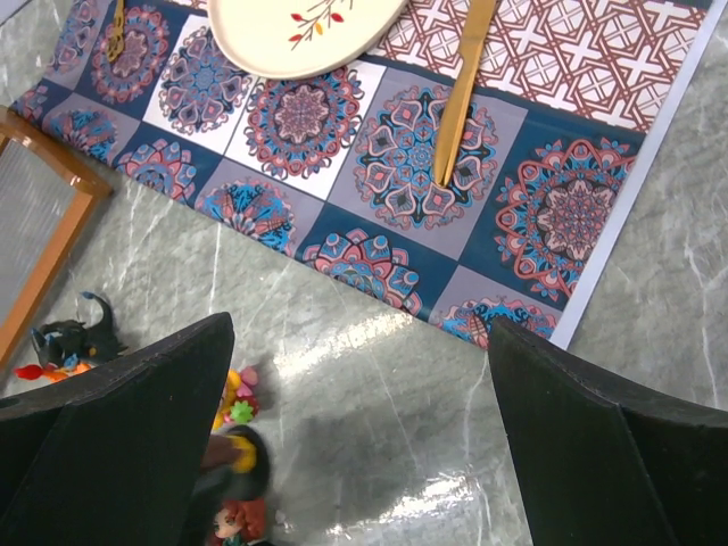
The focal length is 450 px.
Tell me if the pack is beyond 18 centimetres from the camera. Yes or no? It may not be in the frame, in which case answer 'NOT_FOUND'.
NOT_FOUND
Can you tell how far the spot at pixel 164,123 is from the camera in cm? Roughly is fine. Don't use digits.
Forty-three centimetres
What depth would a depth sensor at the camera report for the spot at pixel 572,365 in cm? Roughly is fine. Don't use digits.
Ten centimetres
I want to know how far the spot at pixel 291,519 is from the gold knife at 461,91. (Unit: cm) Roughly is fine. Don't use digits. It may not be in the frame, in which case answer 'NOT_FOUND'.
Thirty-four centimetres
